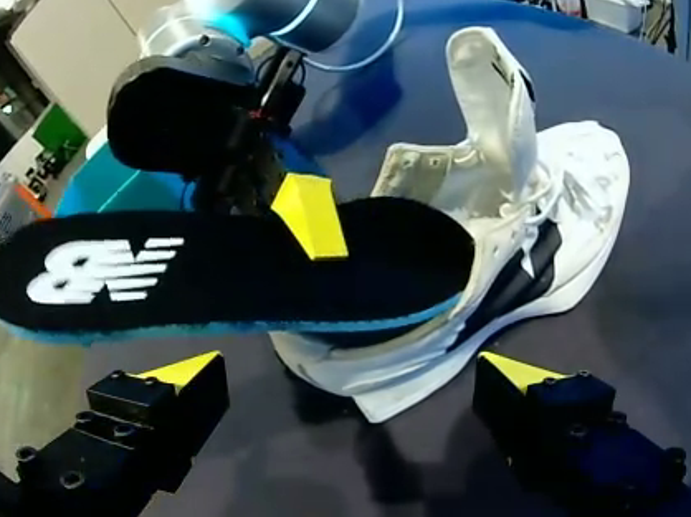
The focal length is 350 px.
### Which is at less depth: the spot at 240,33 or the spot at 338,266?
the spot at 338,266

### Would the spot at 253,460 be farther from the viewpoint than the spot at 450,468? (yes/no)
yes

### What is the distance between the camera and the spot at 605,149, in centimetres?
18.6 centimetres

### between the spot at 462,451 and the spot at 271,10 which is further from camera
the spot at 271,10

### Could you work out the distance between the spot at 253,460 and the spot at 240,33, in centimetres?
35.4 centimetres

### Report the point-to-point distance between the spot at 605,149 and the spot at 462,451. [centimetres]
22.6 centimetres

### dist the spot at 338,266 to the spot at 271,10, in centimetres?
23.6 centimetres

